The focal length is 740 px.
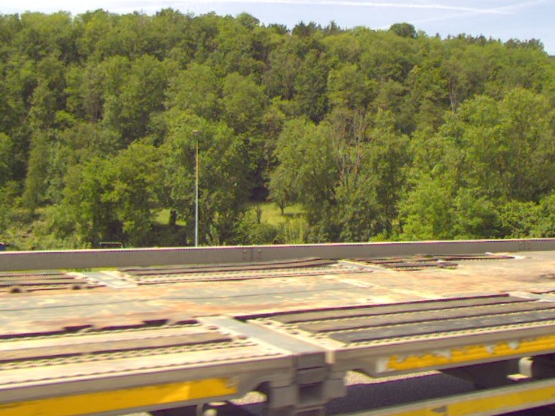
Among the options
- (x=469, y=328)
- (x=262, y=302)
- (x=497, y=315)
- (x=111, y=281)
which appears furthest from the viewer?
(x=111, y=281)

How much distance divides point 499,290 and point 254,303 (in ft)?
4.69

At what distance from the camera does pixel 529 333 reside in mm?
3092

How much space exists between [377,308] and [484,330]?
0.61 m

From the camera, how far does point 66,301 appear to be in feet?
11.2

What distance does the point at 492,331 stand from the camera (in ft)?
9.83

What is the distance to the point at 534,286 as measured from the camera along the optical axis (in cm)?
433

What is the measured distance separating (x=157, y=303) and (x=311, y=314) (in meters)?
0.71

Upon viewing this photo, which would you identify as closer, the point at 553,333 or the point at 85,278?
the point at 553,333

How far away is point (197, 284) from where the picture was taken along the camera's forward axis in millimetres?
4020

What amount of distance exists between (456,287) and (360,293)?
1.94ft

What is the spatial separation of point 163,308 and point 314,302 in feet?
2.45

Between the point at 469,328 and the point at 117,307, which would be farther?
the point at 117,307

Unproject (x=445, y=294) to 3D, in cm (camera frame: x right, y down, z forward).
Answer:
(88, 43, 391)

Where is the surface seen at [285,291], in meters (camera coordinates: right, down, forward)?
(0.04, 0.42, 3.90)

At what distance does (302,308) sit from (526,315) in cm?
97

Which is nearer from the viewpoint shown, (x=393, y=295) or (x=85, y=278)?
(x=393, y=295)

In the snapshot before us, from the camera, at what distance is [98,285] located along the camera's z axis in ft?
12.6

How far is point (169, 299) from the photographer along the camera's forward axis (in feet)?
11.5

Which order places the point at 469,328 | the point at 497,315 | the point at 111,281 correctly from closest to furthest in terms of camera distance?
the point at 469,328 → the point at 497,315 → the point at 111,281

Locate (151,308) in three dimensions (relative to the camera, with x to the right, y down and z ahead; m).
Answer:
(-0.55, 0.42, 3.24)

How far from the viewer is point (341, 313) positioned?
329 cm

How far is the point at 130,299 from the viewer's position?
3.43 meters
